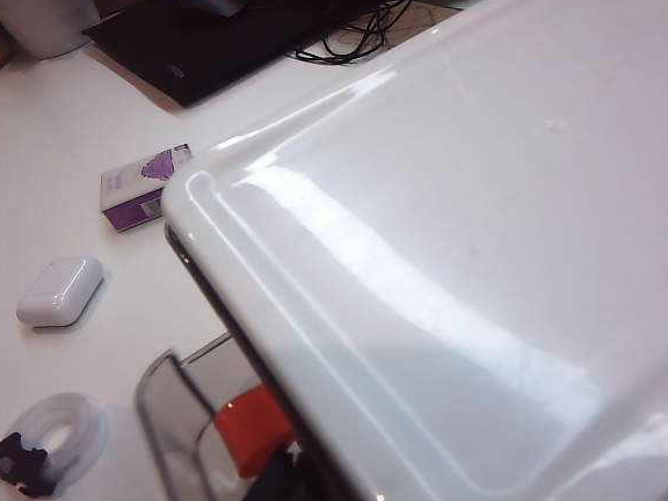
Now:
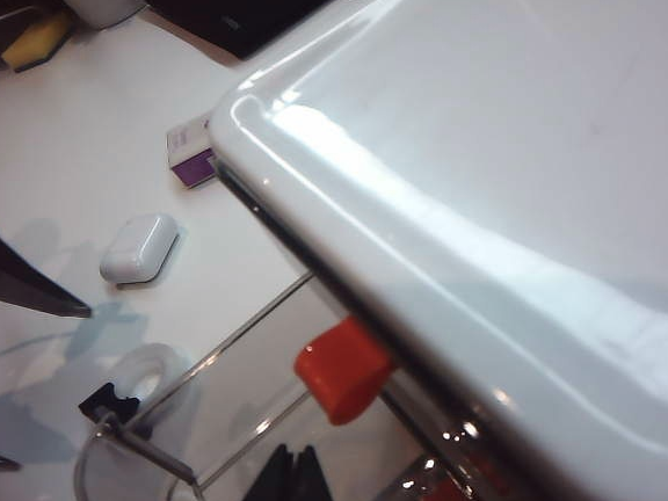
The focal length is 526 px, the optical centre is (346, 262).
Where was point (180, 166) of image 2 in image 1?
[112, 210]
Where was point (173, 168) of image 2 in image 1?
[104, 211]
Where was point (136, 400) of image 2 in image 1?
[43, 452]
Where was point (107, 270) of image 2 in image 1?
[24, 313]
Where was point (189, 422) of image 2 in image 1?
[99, 477]
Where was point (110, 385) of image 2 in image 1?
[17, 435]
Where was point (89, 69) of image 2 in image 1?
[25, 100]
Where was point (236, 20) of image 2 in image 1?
[181, 70]
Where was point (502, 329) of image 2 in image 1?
[376, 419]
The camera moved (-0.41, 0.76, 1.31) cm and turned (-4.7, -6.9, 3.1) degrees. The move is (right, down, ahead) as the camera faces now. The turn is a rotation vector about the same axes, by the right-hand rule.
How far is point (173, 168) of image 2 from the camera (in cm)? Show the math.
Match in image 1: (104, 211)
Lens distortion: small
Without the rotation = (104, 211) rotated by (4.7, 6.9, -3.1) degrees = (172, 181)
Parallax in y = 181 - 168 = 13 px
Pixels from centre = 181 - 262 = -81 px
Depth = (focal length · move down - pixels from centre · move ahead) / parallax = (526 · 0.76 - (-81) · 1.31) / 13 = (399.76 - (-106.11)) / 13 = 505.87 / 13 = 38.9 cm
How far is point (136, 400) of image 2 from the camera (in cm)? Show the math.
Match in image 1: (43, 452)
Lens distortion: small
Without the rotation = (43, 452) rotated by (4.7, 6.9, -3.1) degrees = (137, 408)
Parallax in y = 408 - 400 = 8 px, too small to triangulate
Depth by eye ≈ 27.8 cm
